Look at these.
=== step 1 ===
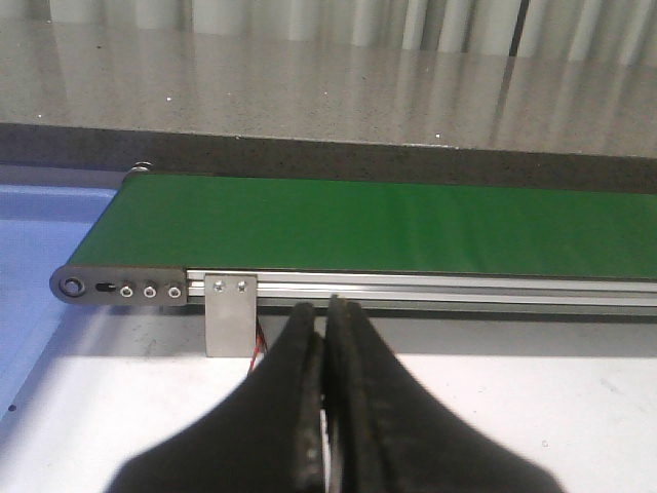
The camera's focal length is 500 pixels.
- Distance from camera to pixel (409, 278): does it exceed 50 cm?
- nope
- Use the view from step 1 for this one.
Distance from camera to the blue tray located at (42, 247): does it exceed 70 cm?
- nope
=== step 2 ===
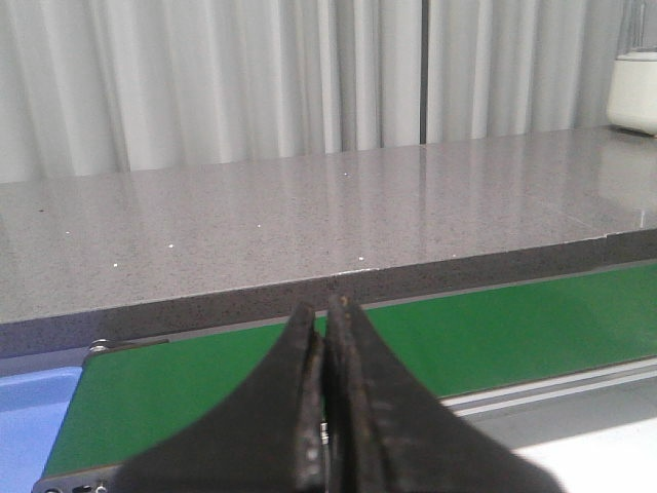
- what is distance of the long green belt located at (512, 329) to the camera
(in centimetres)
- 48.5 cm
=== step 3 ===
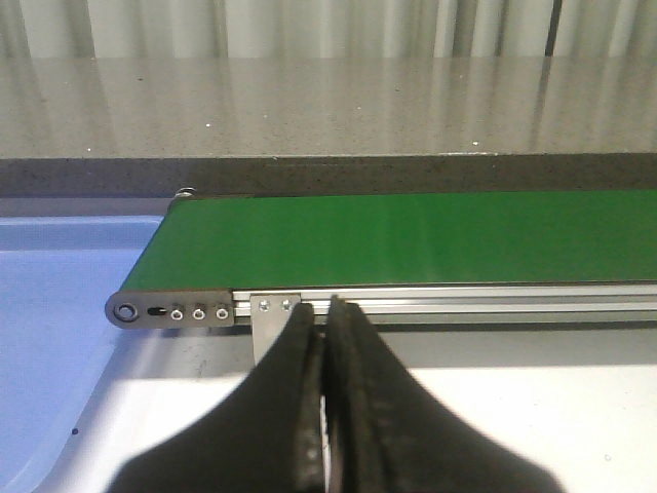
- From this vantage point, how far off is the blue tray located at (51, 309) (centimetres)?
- 42.0 cm
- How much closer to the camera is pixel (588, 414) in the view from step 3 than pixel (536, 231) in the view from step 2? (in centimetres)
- 33.2 cm
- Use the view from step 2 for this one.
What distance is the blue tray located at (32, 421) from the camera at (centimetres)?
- 50.3 cm
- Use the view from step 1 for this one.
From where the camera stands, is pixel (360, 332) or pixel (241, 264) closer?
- pixel (360, 332)
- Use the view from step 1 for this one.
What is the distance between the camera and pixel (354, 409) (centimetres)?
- 7.6 cm
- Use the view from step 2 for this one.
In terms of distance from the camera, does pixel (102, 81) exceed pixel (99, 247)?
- yep
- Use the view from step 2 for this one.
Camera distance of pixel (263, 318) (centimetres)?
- 56.4 cm
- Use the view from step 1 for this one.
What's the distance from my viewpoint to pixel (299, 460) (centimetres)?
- 6.0 cm
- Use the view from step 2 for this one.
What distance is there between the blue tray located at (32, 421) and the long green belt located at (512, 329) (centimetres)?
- 48.0 cm
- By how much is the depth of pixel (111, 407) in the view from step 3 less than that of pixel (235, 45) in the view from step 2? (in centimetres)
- 74.5 cm
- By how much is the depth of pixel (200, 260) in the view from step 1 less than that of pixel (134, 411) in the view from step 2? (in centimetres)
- 8.0 cm
